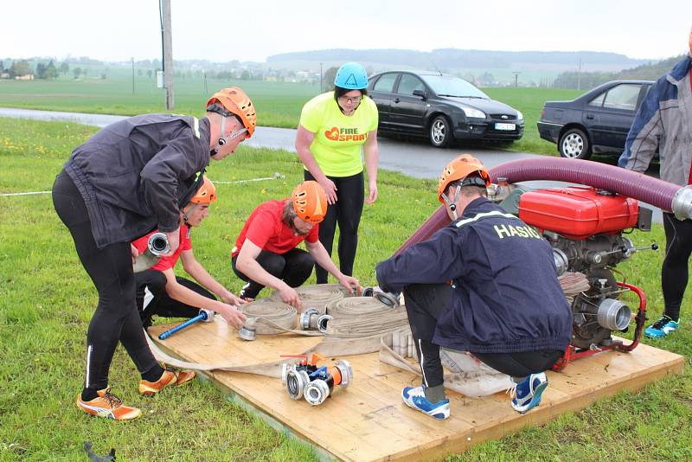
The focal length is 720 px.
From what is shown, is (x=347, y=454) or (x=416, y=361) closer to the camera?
(x=347, y=454)

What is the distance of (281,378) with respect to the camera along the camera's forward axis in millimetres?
4105

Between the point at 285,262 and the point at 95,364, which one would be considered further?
the point at 285,262

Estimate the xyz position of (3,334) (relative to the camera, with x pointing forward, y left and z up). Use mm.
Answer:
(4980, 2368, -714)

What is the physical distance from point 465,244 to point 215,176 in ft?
28.4

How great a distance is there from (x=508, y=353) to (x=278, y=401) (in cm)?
128

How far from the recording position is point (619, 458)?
3582 mm

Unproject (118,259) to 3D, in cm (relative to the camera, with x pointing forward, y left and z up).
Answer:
(360, 113, -14)

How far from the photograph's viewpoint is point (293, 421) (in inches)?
141

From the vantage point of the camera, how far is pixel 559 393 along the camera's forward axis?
13.3ft

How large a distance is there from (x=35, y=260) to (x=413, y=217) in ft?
13.9

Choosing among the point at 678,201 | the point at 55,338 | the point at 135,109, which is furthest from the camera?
the point at 135,109

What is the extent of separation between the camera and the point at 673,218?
5.03 m

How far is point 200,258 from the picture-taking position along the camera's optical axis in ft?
23.2

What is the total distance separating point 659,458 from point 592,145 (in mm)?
10536

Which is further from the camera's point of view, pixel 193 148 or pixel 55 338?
pixel 55 338

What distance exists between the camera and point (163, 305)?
5.02m

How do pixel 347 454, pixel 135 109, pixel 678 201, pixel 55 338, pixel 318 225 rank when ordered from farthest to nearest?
pixel 135 109 > pixel 318 225 > pixel 55 338 > pixel 678 201 > pixel 347 454

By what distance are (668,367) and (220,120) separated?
316 cm

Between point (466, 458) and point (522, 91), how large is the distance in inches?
1780

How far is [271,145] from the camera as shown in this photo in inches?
611

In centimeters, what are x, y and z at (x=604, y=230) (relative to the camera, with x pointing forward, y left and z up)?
(417, -149, 0)

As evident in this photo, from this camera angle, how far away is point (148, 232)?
3.61 meters
